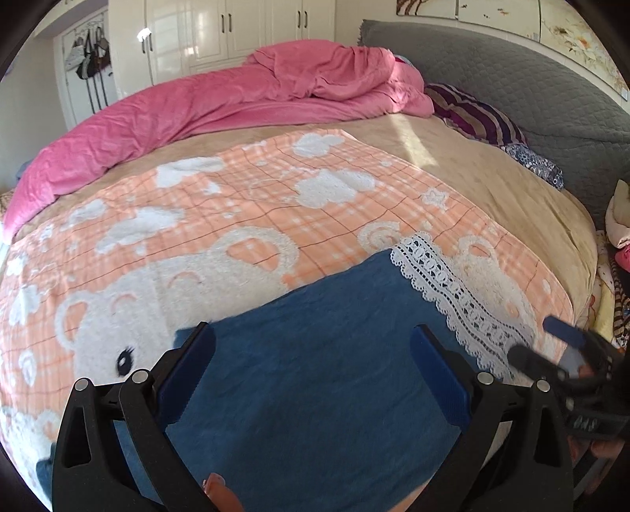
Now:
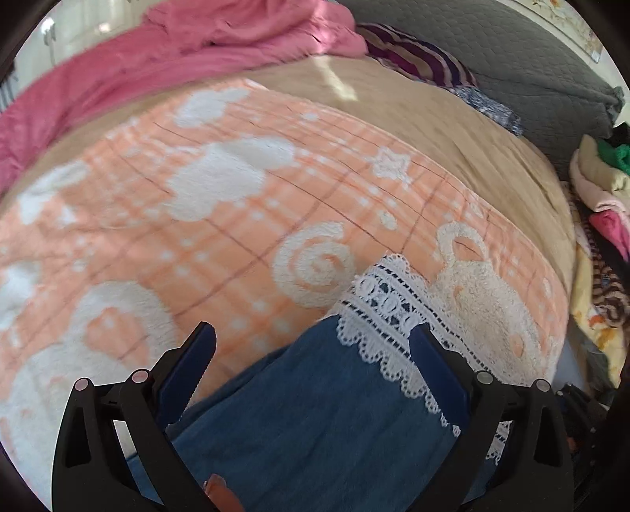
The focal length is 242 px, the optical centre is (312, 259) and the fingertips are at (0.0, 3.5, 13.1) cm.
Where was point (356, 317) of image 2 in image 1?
[400, 253]
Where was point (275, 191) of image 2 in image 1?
[362, 201]
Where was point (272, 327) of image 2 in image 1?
[354, 260]
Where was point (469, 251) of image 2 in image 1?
[480, 251]
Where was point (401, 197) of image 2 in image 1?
[439, 217]
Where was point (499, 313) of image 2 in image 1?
[496, 287]
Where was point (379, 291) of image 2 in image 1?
[413, 244]
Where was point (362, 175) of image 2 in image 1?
[415, 201]
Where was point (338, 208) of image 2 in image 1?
[398, 215]
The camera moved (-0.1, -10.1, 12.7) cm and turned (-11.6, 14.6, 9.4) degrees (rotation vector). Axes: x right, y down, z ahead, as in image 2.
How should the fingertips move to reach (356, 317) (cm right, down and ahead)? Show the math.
In image 1: (400, 253)
Lens distortion: small
With the camera's turn undone = (400, 253) rotated by (11.6, -14.6, -9.4) degrees = (330, 196)
Parallax in y = 196 - 317 = -121 px
Pixels from centre = 196 - 259 = -63 px
Depth = (focal length * move down - pixels from centre * move ahead) / parallax = (242 * (-10.1) - (-63) * 12.7) / (-121) = (-2444.2 - (-800.1)) / (-121) = -1644.1 / (-121) = 13.6 cm
Right of the camera = (x - centre x) * depth / focal length = (356 - 312) * 13.6 / 242 = 2.5 cm
Down from the camera = (y - centre y) * depth / focal length = (317 - 259) * 13.6 / 242 = 3.3 cm
From the fingertips = (right, down, depth) - fingertips = (2.5, 3.3, 13.6) - (0.0, 3.5, 13.1) = (2.5, -0.2, 0.5) cm
Between the fingers? maybe
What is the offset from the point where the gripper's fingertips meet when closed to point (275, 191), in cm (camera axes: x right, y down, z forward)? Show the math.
In image 1: (362, 201)
Lens distortion: small
With the camera's turn undone = (362, 201) rotated by (11.6, -14.6, -9.4) degrees = (286, 144)
Parallax in y = 144 - 191 = -47 px
Pixels from centre = 144 - 259 = -115 px
Depth = (focal length * move down - pixels from centre * move ahead) / parallax = (242 * (-10.1) - (-115) * 12.7) / (-47) = (-2444.2 - (-1460.5)) / (-47) = -983.7 / (-47) = 20.9 cm
Right of the camera ~ -3.4 cm
Down from the camera ~ -6.1 cm
From the fingertips = (right, down, depth) - fingertips = (-3.4, -6.1, 20.9) - (0.0, 3.5, 13.1) = (-3.4, -9.6, 7.8) cm
Between the fingers? no
